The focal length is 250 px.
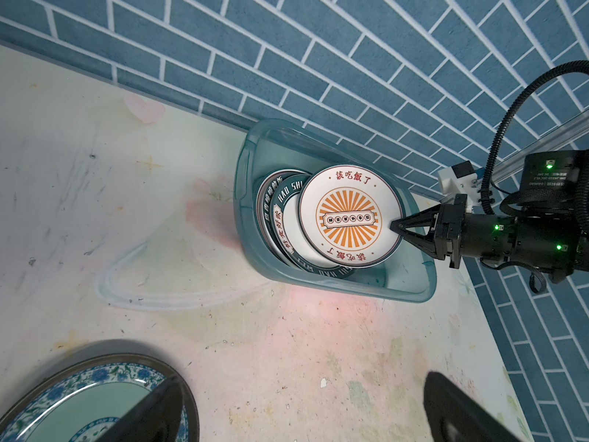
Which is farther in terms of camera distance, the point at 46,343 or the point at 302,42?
the point at 302,42

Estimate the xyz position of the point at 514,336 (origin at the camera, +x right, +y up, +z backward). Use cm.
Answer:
(58.1, -28.4, -61.1)

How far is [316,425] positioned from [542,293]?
65.6 centimetres

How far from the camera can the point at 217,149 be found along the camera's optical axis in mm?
422

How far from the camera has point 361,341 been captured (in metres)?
0.392

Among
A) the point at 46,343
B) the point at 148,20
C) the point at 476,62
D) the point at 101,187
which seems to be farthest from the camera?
the point at 476,62

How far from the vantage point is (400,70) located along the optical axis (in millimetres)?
433

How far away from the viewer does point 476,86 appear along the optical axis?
47.3 centimetres

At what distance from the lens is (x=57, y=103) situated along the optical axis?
331mm

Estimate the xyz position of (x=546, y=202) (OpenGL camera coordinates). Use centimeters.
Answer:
(26.4, 1.8, -25.0)

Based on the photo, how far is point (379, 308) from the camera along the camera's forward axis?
44.4 centimetres

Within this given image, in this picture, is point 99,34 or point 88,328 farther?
point 99,34

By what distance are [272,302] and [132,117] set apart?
318 mm

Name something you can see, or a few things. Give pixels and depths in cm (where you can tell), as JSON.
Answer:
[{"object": "sunburst plate", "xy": [348, 221], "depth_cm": 39.1}, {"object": "bin", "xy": [413, 296]}]

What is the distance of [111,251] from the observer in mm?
283

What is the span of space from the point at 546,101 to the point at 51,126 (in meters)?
0.866

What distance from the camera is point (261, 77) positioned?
423 millimetres

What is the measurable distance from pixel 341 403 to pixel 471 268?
24.60 inches
